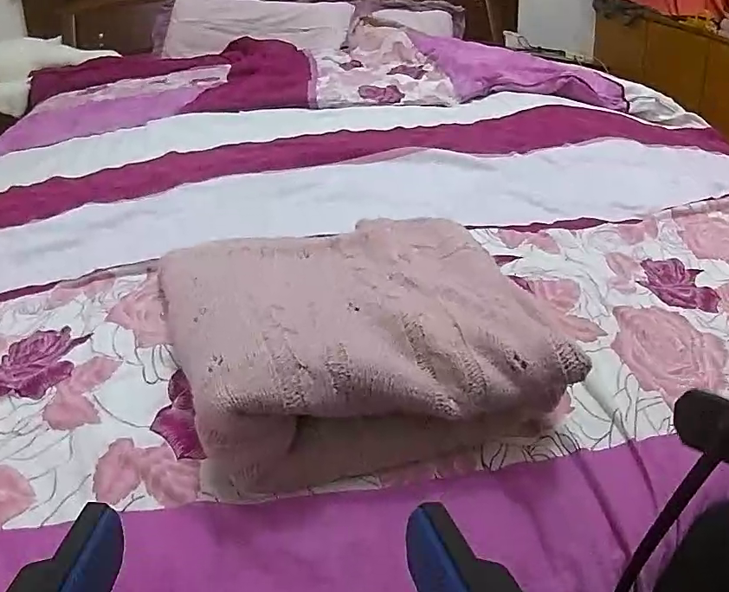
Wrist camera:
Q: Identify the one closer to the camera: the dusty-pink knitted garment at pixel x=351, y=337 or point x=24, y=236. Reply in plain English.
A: The dusty-pink knitted garment at pixel x=351, y=337 is in front.
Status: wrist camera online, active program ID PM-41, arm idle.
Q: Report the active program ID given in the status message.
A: The active program ID is PM-41.
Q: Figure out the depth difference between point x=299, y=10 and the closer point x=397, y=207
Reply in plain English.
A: Around 46.3 inches deeper.
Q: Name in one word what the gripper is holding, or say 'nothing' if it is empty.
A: Nothing
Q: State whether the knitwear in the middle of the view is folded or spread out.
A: Folded
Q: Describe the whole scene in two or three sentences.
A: A pink knitted garment lies in a neat bundle on a bed covered with floral and striped bedding in white, pink, purple and magenta. Pillows and rumpled covers are at the far end, with wooden furniture at the upper right. Two dark gripper fingers with blue inner faces show at the bottom edge.
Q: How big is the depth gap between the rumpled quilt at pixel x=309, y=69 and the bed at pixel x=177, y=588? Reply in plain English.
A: That's about 38.0 inches.
